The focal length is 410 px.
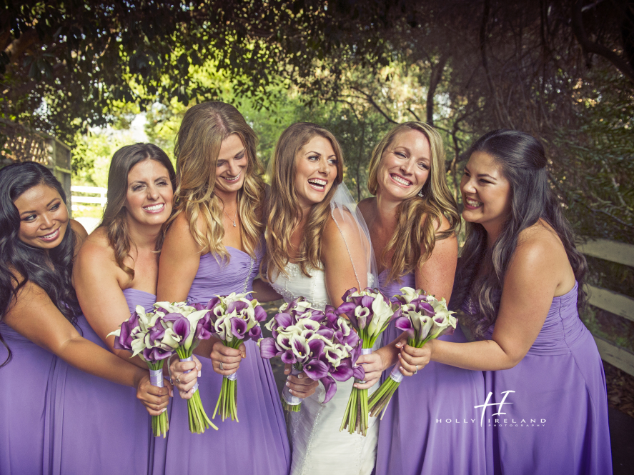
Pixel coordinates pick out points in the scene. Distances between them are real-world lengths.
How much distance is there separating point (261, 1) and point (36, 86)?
3.44 m

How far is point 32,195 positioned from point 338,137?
7039 mm

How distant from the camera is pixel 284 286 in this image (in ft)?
8.31

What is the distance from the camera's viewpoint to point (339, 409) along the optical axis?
2.42m

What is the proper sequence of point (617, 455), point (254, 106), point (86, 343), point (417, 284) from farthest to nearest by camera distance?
point (254, 106) → point (617, 455) → point (417, 284) → point (86, 343)

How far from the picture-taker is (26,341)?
2.25 m

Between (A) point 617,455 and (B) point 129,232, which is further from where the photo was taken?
(A) point 617,455

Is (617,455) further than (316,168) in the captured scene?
Yes

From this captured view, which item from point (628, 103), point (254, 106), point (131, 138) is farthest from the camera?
point (131, 138)

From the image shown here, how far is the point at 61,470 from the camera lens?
2.17 m

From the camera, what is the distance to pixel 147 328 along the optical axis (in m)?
1.74

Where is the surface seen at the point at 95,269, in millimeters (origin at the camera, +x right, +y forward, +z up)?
(-1166, 2143, -170)

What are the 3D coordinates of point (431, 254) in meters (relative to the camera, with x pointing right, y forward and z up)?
(0.66, 2.43, -0.10)

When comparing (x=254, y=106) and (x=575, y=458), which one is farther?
(x=254, y=106)

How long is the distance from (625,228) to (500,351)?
316 centimetres

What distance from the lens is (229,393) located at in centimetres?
202

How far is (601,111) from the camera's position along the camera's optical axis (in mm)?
5035

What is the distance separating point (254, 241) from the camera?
2.53 m

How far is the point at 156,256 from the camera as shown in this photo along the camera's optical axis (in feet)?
7.99

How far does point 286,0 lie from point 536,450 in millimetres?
4469

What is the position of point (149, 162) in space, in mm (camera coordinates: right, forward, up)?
(-930, 2274, 416)

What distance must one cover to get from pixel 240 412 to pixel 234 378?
1.46 ft

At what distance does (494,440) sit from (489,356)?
0.61 m
